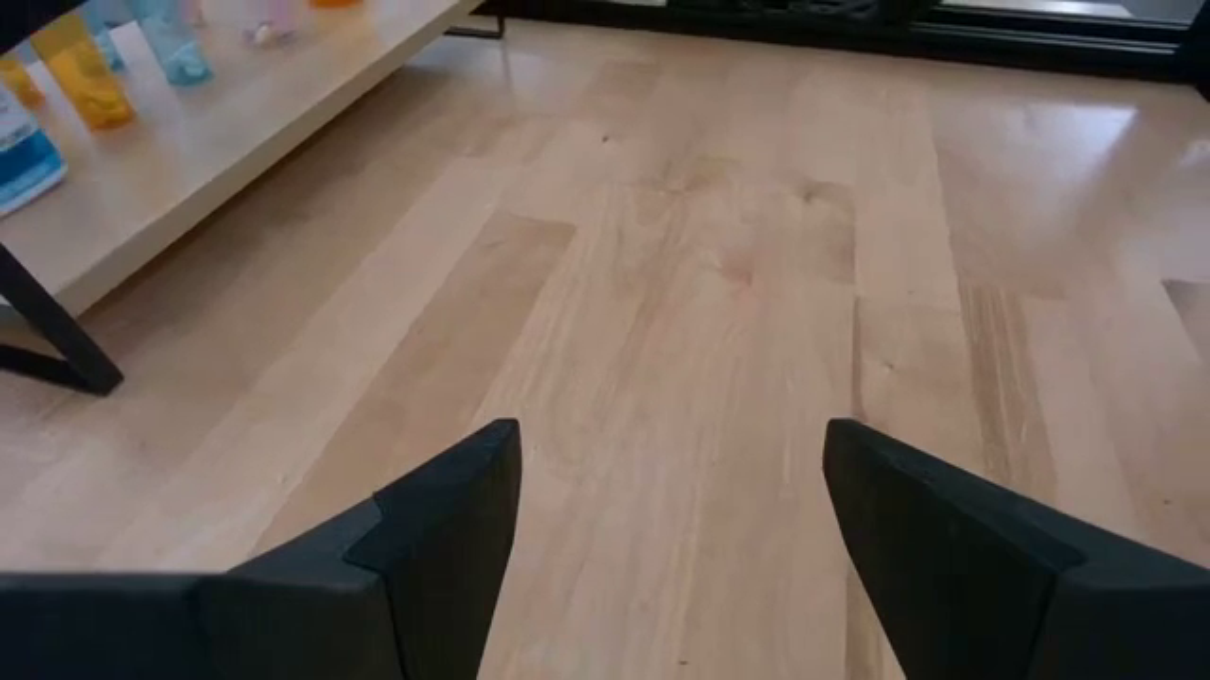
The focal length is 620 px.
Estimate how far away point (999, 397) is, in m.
0.241
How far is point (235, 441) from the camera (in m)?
0.227
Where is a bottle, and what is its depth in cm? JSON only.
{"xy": [65, 46], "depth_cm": 28.3}
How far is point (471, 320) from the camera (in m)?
0.272
